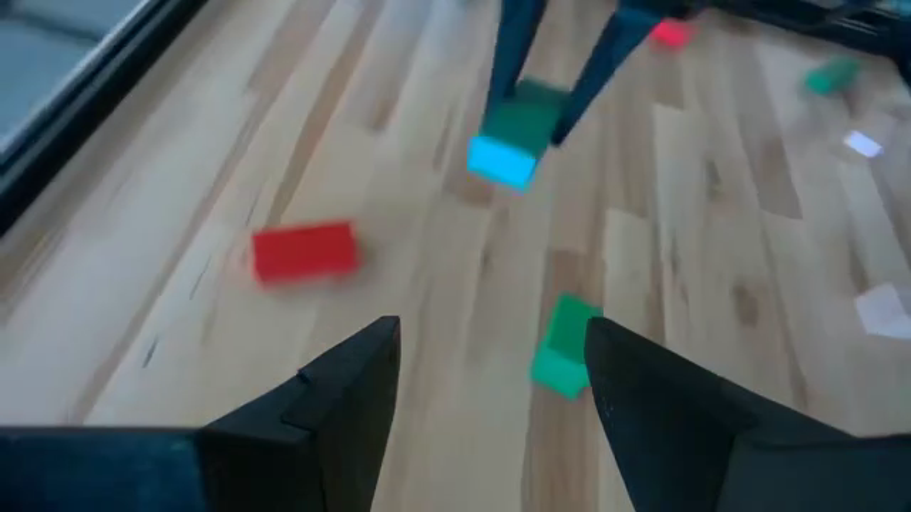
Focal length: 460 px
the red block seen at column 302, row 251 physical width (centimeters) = 3.2
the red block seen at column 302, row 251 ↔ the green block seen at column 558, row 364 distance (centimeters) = 16.7
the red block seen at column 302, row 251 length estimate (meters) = 0.060
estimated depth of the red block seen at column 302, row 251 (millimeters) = 280
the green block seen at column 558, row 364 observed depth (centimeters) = 26.7
